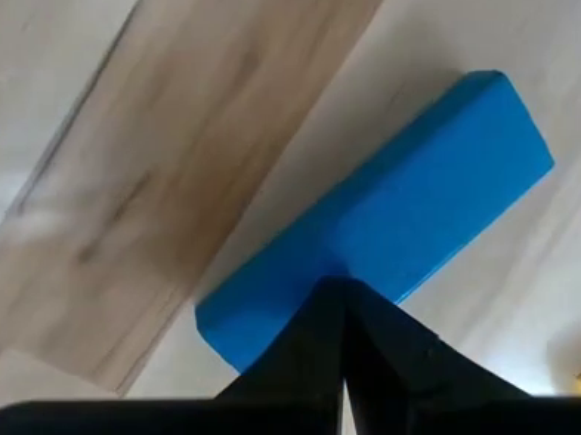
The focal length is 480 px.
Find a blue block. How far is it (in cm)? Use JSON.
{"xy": [388, 225], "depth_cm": 10.6}
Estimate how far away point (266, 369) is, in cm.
6.6
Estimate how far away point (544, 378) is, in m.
0.143
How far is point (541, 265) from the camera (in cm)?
13.3
